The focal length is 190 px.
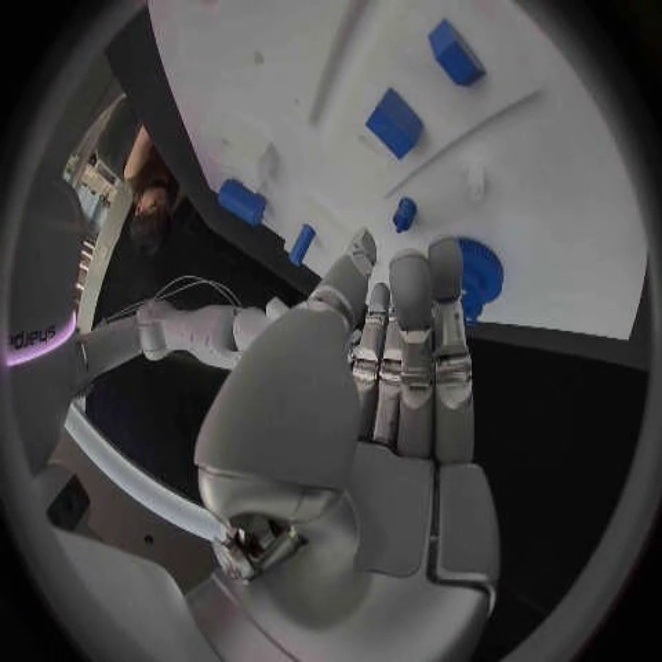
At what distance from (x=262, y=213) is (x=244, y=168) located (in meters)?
0.080

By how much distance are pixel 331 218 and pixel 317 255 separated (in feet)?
0.292

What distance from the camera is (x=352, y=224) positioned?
0.163m

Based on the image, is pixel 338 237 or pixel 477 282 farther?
pixel 338 237

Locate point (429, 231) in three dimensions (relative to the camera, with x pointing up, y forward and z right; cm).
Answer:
(5.8, 11.8, 7.0)

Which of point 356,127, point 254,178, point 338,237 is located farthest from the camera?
point 338,237

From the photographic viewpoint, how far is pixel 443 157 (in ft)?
0.230

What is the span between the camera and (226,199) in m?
0.192

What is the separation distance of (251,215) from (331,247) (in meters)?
0.106

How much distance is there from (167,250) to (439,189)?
134.8 centimetres

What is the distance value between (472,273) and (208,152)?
251 millimetres

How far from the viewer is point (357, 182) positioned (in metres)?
0.117

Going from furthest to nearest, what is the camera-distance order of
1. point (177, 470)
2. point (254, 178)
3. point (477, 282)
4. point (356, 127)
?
1. point (177, 470)
2. point (254, 178)
3. point (477, 282)
4. point (356, 127)

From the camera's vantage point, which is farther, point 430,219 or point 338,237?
point 338,237

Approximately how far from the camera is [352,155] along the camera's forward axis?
0.323 ft

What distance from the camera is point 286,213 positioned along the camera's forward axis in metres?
0.211

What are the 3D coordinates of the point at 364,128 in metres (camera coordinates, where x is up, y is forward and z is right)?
(0.088, 0.078, 0.017)

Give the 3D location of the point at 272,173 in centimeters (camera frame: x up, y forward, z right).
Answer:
(12.6, 15.6, -5.9)

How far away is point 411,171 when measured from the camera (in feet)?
0.273

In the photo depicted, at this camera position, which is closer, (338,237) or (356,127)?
(356,127)

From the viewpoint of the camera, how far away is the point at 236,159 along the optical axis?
0.441 ft

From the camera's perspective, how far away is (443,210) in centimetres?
9.7

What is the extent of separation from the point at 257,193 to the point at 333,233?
0.360ft
